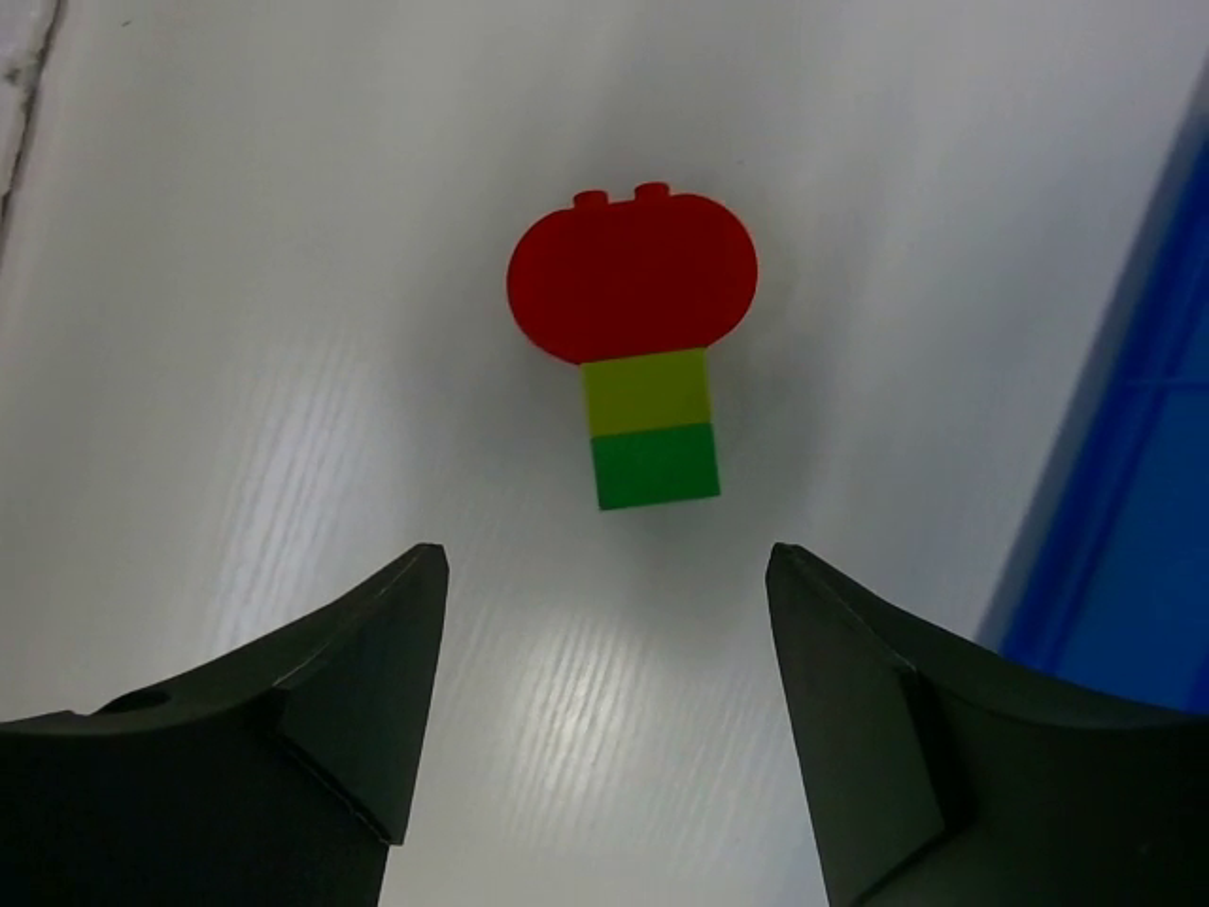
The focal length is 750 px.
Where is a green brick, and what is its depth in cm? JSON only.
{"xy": [669, 463], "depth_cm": 18.6}
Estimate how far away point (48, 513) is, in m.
0.222
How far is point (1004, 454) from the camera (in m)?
0.215
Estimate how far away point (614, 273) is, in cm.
18.3
